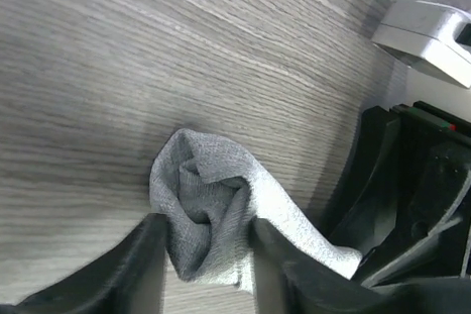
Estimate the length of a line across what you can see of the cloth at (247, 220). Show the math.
Real size ≈ 4.8 cm
Opposite edges: (193, 280), (279, 186)
Apparent size = √((279 − 193)² + (280 − 186)²) = 127 px
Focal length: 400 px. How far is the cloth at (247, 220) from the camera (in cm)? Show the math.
Depth = focal length × real size / apparent size = 400 × 4.8 / 127 = 15.1 cm
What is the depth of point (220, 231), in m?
0.140
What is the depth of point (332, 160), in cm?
23.7
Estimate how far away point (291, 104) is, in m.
0.195
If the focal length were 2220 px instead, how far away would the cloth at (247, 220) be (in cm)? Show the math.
Depth = focal length × real size / apparent size = 2220 × 4.8 / 127 = 83.9 cm
